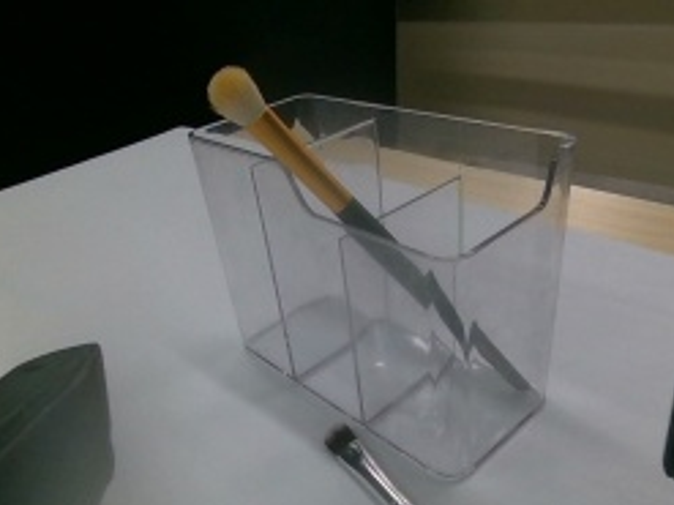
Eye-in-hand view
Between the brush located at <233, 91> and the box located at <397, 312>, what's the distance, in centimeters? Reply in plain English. The box located at <397, 312> lies at a distance from the brush located at <233, 91> of about 7.4 centimeters.
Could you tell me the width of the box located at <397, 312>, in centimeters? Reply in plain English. Measured across, the box located at <397, 312> comes to 12.9 centimeters.
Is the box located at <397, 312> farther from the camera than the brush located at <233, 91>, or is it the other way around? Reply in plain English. Seen from the camera, of the box located at <397, 312> and the brush located at <233, 91> the further one is the box.
